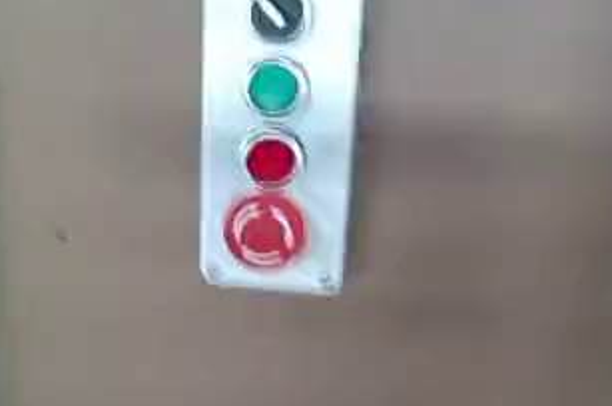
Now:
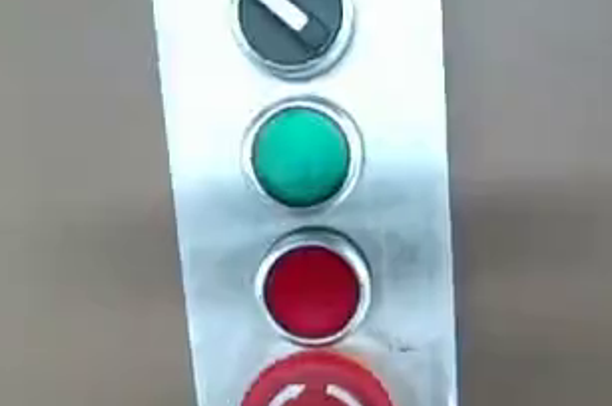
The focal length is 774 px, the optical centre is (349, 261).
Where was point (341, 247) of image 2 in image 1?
[290, 140]
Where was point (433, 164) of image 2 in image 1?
[346, 102]
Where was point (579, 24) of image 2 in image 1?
[456, 24]
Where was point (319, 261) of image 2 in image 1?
[277, 145]
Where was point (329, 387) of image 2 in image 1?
[274, 211]
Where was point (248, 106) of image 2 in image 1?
[249, 57]
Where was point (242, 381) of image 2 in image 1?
[227, 204]
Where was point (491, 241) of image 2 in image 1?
[388, 150]
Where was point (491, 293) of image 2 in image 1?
[385, 181]
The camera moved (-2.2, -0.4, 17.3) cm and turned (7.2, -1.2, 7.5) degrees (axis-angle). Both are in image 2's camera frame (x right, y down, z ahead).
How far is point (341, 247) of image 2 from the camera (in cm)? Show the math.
In image 1: (290, 140)
Lens distortion: small
Without the rotation = (290, 140) rotated by (-7.2, 1.2, -7.5) degrees = (298, 246)
Disparity in x = 298 - 341 = -43 px
Pixels from centre = 298 - 349 = -51 px
Depth = (focal length × move right - pixels from centre × move ahead) / disparity = (774 × (-2.2) - (-51) × 17.3) / (-43) = (-1702.8 - (-882.3)) / (-43) = -820.5 / (-43) = 19.1 cm
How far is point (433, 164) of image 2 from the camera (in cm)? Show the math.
In image 1: (346, 102)
Lens distortion: small
Without the rotation = (346, 102) rotated by (-7.2, 1.2, -7.5) degrees = (348, 202)
Disparity in x = 348 - 433 = -85 px
Pixels from centre = 348 - 349 = -1 px
Depth = (focal length × move right - pixels from centre × move ahead) / disparity = (774 × (-2.2) - (-1) × 17.3) / (-85) = (-1702.8 - (-17.3)) / (-85) = -1685.5 / (-85) = 19.8 cm
